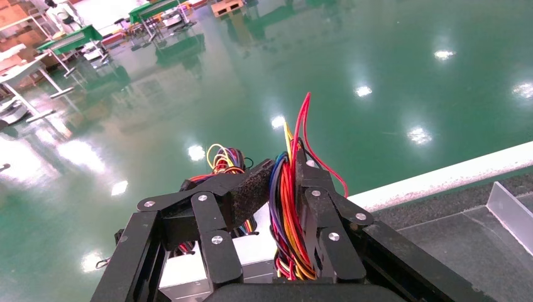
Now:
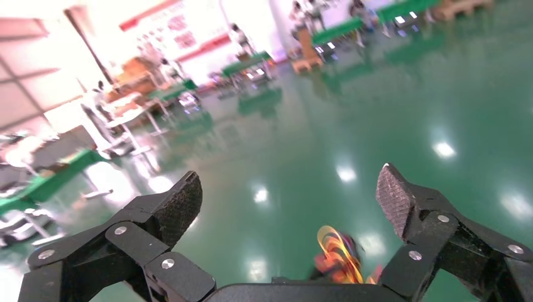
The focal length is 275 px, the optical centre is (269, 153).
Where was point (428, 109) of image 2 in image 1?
[346, 51]
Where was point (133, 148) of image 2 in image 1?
[28, 114]
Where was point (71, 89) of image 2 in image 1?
out of view
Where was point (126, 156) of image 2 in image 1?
[20, 124]
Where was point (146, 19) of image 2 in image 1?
out of view
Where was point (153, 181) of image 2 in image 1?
[64, 149]
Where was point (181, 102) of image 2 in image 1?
[85, 55]
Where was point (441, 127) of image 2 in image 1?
[358, 68]
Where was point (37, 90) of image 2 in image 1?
out of view
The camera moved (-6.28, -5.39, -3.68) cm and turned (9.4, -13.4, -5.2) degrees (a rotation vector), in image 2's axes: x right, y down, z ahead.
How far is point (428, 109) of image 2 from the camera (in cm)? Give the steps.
In image 1: (346, 51)
Lens distortion: small
Without the rotation = (346, 51) rotated by (-9.4, 13.4, 5.2) degrees = (424, 103)
Parallax in y = 103 − 109 = -6 px, too small to triangulate
Estimated depth ≈ 276.7 cm
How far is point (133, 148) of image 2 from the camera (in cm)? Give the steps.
In image 1: (28, 114)
Lens distortion: small
Without the rotation = (28, 114) rotated by (-9.4, 13.4, 5.2) degrees = (128, 146)
Parallax in x = 128 − 133 = -5 px, too small to triangulate
Estimated depth ≈ 581.6 cm
